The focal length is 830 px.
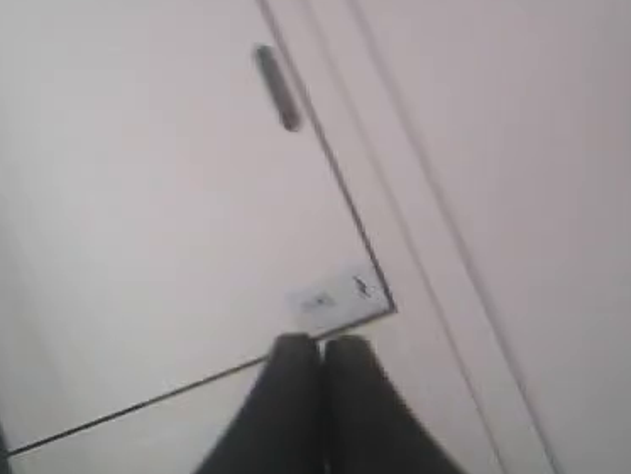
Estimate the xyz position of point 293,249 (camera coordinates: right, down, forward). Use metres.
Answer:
(-0.034, 0.019, 1.295)

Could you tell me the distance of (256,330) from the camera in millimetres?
1305

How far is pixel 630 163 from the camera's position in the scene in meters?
1.175

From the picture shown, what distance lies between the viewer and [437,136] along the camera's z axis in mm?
1249

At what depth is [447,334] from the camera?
1.245m

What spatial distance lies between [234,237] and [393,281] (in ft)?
0.856

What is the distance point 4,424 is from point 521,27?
1045 mm

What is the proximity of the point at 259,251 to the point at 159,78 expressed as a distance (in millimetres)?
333

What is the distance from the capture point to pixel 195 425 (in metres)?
1.329

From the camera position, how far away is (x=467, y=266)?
4.062ft

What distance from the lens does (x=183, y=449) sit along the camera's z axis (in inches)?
52.55

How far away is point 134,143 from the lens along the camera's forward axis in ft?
4.475

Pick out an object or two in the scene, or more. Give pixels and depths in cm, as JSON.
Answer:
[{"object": "small label", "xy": [329, 298], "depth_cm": 127.8}, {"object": "pale cabinet door", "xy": [109, 137], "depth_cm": 137.4}, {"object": "small dark handle", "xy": [273, 87], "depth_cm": 130.4}]

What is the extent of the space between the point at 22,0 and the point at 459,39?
0.747 metres

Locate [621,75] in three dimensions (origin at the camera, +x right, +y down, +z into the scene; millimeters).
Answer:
(437, -231, 1185)
